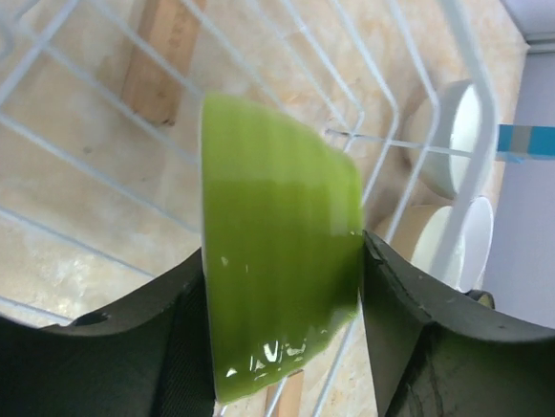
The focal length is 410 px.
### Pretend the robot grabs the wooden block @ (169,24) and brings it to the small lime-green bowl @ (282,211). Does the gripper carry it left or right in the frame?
Right

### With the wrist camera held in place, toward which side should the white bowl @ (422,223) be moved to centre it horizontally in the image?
Left

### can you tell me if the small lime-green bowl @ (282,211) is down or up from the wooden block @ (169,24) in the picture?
Down

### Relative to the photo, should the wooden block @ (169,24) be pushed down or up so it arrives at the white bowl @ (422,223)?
Down

